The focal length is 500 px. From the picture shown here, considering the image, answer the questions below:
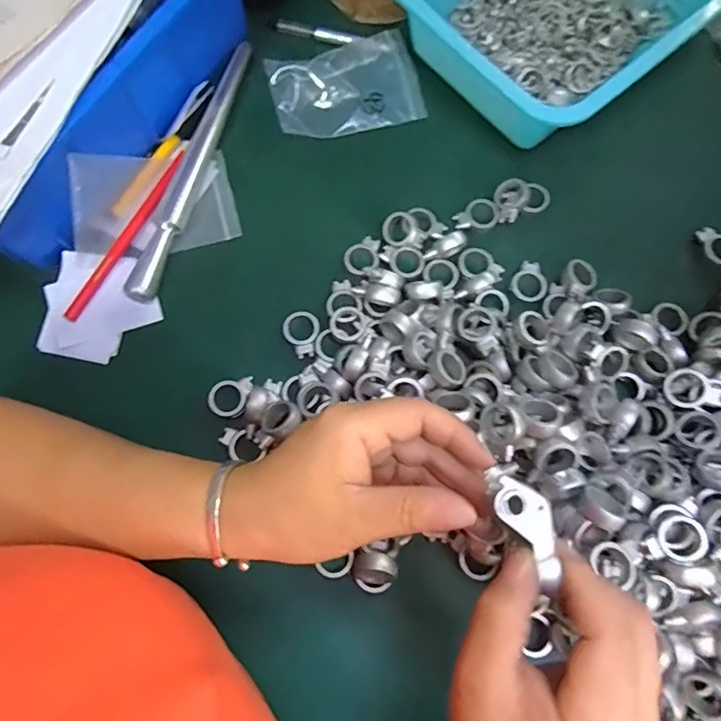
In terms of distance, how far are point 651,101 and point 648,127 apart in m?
0.026

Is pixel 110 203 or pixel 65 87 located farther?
pixel 110 203

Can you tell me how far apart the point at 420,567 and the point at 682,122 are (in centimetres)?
42.8

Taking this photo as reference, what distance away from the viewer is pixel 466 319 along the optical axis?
357 millimetres

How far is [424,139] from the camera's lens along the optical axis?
41.5 cm

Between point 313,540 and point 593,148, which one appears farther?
point 593,148

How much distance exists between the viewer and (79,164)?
1.129 ft

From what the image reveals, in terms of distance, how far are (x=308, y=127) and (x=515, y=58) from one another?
0.182 m

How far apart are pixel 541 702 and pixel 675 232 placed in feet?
1.183

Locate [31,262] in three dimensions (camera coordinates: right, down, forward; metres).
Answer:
(-0.246, -0.073, 0.373)

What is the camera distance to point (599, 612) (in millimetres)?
193

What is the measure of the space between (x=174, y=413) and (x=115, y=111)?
0.215 meters

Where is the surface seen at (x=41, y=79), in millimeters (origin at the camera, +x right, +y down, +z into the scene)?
(-201, -178, 314)

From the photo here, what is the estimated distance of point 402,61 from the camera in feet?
1.381

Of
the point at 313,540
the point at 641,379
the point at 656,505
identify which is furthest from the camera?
the point at 641,379

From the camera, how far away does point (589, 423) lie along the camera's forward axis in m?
0.322

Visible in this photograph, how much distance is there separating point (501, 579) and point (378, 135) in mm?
347

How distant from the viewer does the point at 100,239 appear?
38.2 centimetres

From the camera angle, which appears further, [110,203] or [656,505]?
[110,203]

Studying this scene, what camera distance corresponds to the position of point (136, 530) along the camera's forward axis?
24.3cm

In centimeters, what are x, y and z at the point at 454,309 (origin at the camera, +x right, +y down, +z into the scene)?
(6.5, -3.5, 34.6)

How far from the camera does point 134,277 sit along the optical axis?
0.361 meters

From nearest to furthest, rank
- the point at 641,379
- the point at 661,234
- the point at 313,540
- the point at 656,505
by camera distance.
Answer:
the point at 313,540 < the point at 656,505 < the point at 641,379 < the point at 661,234
